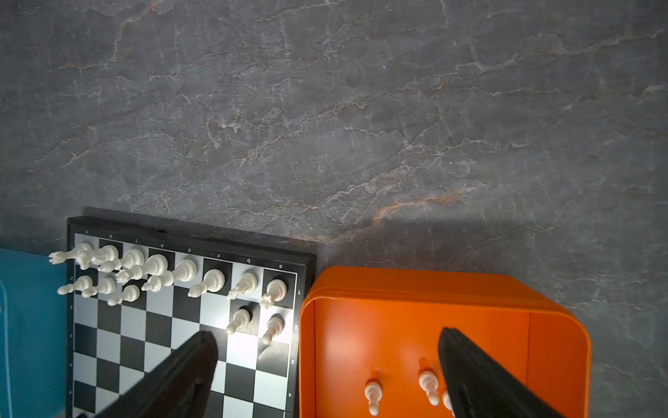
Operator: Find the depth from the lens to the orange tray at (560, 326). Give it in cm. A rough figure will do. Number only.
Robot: 16
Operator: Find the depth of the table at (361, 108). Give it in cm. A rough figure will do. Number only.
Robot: 21
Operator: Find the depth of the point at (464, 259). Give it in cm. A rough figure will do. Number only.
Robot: 20
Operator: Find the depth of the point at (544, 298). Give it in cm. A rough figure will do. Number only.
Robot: 16
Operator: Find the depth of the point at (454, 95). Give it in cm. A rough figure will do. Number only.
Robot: 20
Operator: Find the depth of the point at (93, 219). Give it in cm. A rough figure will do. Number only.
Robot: 26
